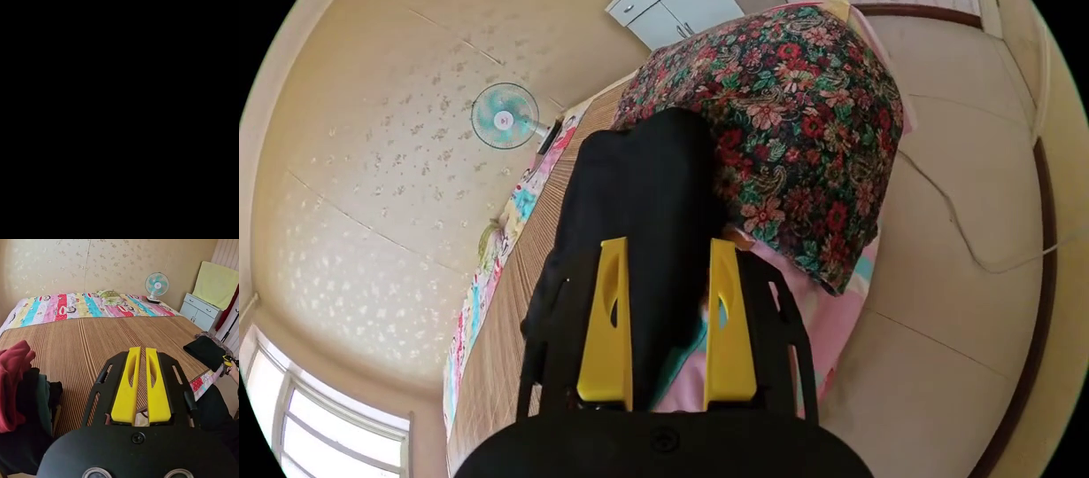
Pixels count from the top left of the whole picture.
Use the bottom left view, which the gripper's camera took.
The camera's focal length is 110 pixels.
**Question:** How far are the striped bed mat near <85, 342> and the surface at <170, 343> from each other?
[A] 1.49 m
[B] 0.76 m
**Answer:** B

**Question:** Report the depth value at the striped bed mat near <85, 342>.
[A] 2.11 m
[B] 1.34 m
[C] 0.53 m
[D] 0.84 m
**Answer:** D

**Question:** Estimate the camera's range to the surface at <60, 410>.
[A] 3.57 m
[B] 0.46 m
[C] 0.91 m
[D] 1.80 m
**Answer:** B

